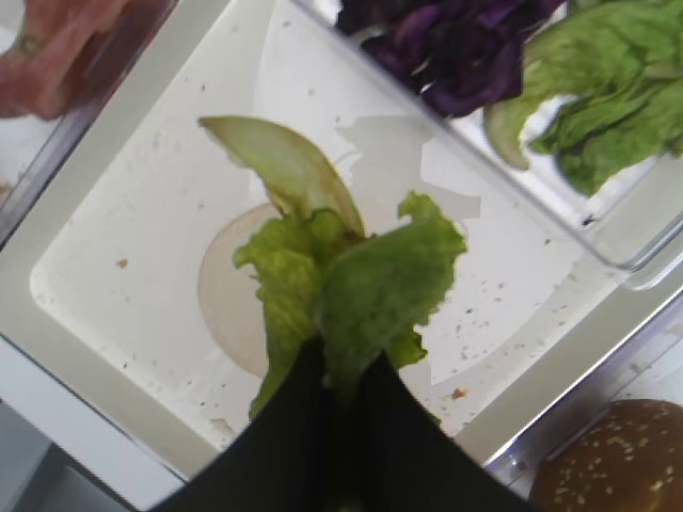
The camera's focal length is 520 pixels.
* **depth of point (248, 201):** 26.9 cm
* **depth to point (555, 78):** 23.4 cm
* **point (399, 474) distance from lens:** 6.9 cm
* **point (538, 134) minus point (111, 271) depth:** -3.9 cm
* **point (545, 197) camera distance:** 25.5 cm
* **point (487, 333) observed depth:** 27.2 cm
